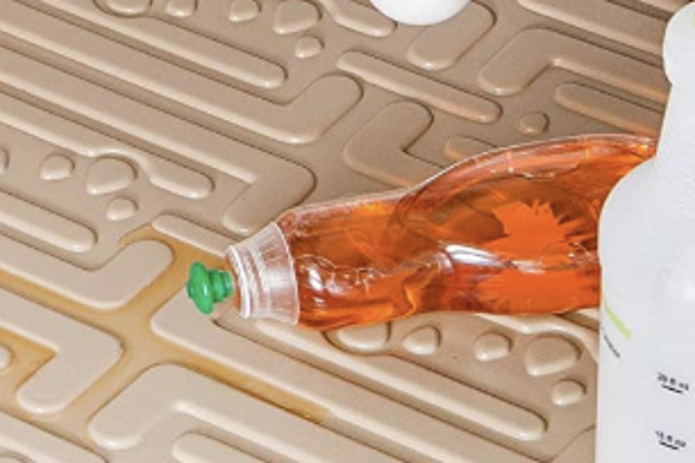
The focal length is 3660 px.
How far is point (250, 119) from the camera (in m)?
1.547
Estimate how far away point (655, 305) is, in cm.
124.0
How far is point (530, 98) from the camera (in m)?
1.538
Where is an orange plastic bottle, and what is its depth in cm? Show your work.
Position in the image: (439, 243)
Edges: (194, 298), (652, 153)
Span in the image = √((652 − 194)² + (298 − 153)²) = 480 px
Actual span ≈ 19.2 cm
Distance = focal length × actual span / span in the image = 3660 × 19.2 / 480 = 146.4 cm
